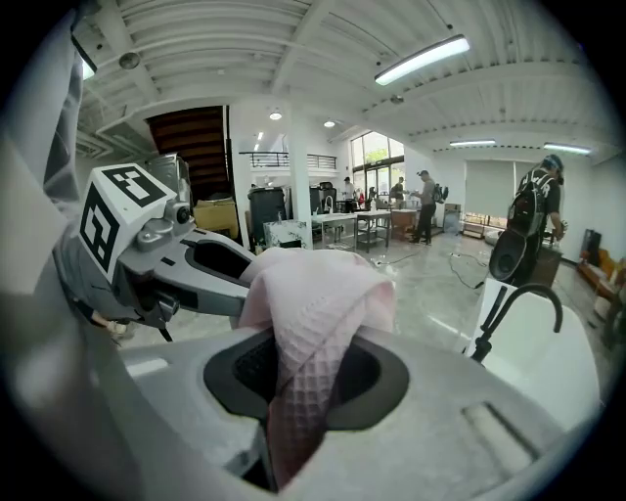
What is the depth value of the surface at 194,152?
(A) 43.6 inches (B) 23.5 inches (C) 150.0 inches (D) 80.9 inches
(D)
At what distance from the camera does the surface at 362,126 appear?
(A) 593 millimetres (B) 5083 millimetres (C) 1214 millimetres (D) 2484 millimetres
(D)
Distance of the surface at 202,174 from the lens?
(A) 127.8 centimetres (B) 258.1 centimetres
(B)
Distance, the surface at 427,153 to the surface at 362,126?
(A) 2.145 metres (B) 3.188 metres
(B)
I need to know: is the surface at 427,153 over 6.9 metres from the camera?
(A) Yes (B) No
(B)
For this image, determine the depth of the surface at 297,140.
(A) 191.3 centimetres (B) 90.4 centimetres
(A)
